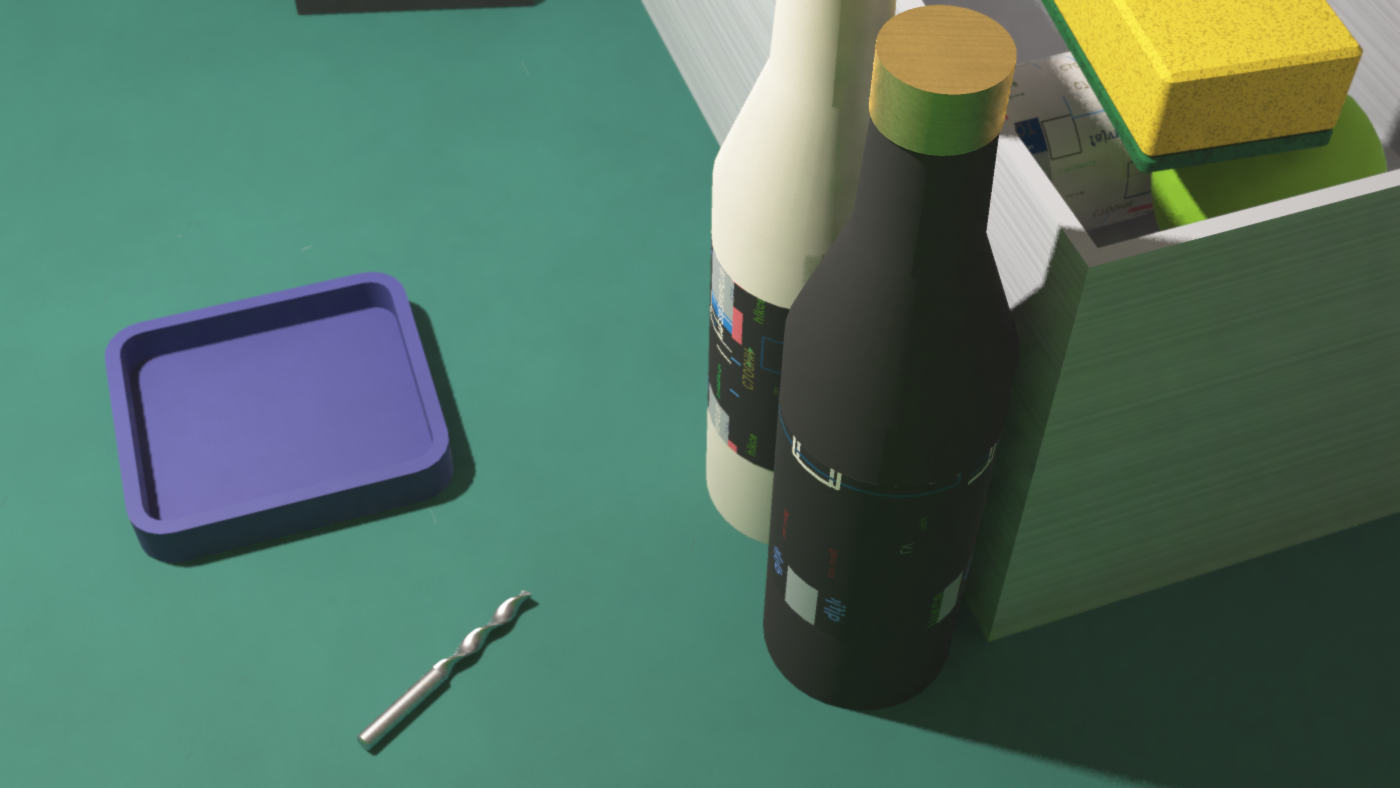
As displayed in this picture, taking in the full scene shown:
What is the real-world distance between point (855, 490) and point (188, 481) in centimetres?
25.1

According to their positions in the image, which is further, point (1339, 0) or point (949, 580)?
point (1339, 0)

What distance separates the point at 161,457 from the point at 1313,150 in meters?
0.39

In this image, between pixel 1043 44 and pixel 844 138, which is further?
pixel 1043 44

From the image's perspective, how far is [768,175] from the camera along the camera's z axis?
444mm

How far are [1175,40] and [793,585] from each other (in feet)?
0.64

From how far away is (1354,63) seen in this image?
498 millimetres

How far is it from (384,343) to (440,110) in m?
0.13

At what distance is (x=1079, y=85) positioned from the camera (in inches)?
23.72

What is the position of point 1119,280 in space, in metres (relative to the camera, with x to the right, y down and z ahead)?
(0.102, -0.028, 0.412)

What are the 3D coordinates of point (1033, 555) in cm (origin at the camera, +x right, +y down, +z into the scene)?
(9.9, 4.8, 50.1)

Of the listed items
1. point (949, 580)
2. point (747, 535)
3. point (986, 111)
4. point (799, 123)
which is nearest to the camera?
point (986, 111)

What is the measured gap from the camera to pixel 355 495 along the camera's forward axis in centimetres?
55.3

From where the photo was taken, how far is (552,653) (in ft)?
1.74

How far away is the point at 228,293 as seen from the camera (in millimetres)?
627

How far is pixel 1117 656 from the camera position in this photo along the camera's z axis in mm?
531

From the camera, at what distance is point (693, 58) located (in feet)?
2.25
